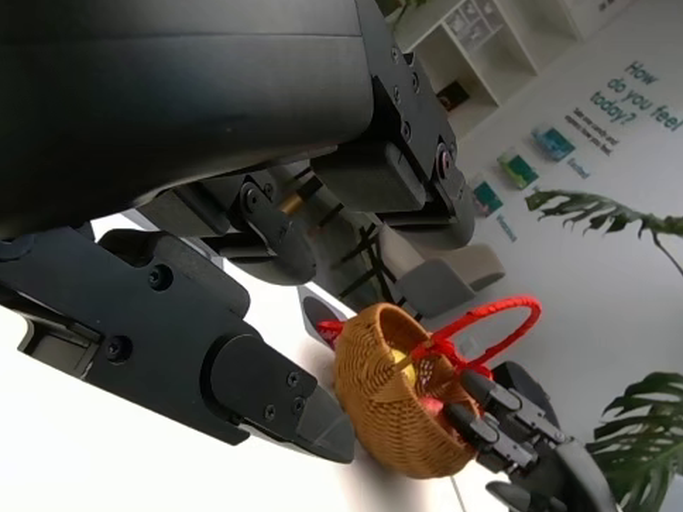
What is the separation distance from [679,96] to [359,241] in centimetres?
205.5

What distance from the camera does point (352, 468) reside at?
50.1cm

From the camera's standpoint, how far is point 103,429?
325 millimetres

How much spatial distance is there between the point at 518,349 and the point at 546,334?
0.17 meters

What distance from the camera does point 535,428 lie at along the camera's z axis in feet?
1.60

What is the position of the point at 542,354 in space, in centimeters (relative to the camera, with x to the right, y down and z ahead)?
(105.0, 51.7, 285.0)

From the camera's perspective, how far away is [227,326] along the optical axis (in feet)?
0.39

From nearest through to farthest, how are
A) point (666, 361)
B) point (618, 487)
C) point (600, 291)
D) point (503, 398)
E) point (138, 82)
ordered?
1. point (138, 82)
2. point (503, 398)
3. point (618, 487)
4. point (666, 361)
5. point (600, 291)

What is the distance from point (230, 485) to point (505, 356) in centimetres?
282.9

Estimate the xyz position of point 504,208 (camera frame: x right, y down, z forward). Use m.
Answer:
(1.027, -0.301, 3.490)

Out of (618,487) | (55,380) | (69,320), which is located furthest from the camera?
(618,487)

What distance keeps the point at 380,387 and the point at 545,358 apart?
2576mm

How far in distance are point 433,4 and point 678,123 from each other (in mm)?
1698

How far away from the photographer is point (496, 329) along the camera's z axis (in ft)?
10.20

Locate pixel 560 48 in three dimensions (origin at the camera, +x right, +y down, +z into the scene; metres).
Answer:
(1.514, -1.431, 3.827)

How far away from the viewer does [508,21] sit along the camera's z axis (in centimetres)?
376.3

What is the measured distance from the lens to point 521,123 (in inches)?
147.02

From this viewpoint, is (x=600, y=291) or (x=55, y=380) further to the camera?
(x=600, y=291)

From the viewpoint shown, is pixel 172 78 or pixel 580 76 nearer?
pixel 172 78

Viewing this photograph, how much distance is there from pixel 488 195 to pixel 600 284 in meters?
1.03

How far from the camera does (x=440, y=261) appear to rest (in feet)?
9.36

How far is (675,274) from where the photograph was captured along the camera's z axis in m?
2.61

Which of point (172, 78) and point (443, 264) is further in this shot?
point (443, 264)
